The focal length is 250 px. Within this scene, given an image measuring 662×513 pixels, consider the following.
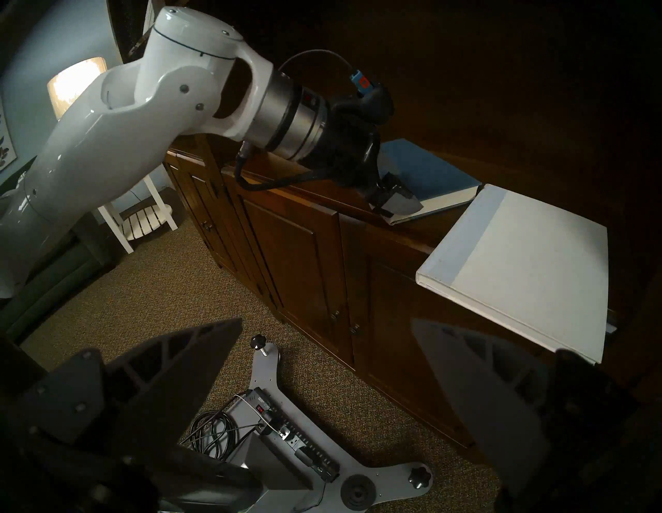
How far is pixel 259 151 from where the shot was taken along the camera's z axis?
67.9 cm

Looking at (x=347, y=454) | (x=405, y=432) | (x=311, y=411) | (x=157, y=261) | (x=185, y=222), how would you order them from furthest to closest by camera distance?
(x=185, y=222)
(x=157, y=261)
(x=311, y=411)
(x=405, y=432)
(x=347, y=454)

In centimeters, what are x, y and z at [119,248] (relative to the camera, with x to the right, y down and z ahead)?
(-170.3, -4.9, 186.7)

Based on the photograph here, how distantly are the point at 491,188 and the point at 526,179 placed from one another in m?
0.12

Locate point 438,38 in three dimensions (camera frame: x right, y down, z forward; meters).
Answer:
(0.209, -0.404, 0.396)

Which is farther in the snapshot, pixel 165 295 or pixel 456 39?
pixel 165 295

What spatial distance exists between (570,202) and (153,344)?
0.56 m

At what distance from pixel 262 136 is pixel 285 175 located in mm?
322

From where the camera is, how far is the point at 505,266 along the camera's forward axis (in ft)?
0.84

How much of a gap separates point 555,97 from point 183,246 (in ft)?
6.62

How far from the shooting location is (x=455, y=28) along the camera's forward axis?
36.4 centimetres

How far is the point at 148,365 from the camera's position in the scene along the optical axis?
0.07 meters

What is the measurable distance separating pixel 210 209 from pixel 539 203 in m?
0.96

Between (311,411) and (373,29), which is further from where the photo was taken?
(311,411)

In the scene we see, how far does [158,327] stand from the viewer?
1.24 meters

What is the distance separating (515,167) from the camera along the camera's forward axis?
445mm

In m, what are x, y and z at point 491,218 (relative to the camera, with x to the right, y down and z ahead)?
(0.222, -0.048, 0.318)

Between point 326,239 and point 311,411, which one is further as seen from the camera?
point 311,411

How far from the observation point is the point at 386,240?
377mm

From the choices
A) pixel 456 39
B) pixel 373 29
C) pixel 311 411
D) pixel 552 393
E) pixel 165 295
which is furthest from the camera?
pixel 165 295

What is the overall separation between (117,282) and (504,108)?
7.040ft

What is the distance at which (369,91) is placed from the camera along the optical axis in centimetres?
23.4

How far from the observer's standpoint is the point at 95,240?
1518 mm
